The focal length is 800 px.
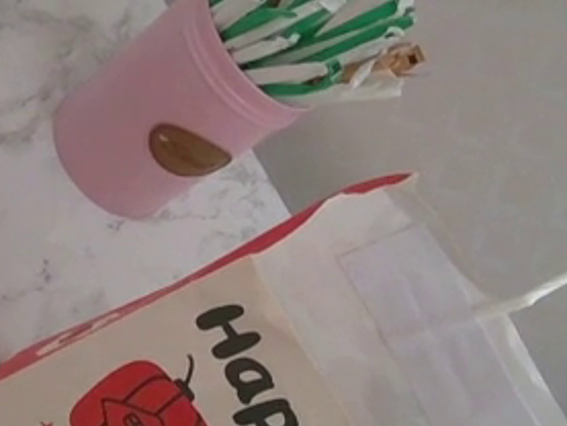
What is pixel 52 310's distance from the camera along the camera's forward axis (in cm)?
47.6

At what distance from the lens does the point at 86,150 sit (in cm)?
52.1

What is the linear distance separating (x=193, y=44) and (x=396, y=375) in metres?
0.23

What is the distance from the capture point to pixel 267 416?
0.22 meters

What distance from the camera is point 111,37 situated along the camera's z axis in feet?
2.07

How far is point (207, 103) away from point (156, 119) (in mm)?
39

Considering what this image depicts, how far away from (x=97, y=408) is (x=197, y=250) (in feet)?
1.15

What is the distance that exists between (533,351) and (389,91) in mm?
351

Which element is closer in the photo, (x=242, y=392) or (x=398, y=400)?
(x=242, y=392)

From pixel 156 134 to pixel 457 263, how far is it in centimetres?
24.1

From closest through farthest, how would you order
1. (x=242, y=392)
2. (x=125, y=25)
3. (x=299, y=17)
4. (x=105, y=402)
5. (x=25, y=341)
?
(x=242, y=392) < (x=105, y=402) < (x=299, y=17) < (x=25, y=341) < (x=125, y=25)

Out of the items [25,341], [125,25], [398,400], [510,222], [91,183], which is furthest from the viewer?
[510,222]

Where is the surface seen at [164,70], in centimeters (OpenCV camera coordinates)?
(-7.1, -8.5, 47.3)

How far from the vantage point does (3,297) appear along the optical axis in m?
0.45

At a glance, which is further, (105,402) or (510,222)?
(510,222)

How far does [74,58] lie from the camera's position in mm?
589

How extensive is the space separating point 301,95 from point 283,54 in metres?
0.03

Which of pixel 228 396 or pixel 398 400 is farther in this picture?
pixel 398 400

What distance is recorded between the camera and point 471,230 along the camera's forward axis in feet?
2.37

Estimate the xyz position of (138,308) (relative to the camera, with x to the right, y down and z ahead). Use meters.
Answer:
(-0.043, 0.028, 0.234)

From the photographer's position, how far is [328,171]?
76.9 cm

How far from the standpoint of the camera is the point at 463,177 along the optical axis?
2.331ft

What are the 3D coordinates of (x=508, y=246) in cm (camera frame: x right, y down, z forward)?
(18.4, 2.8, 71.0)
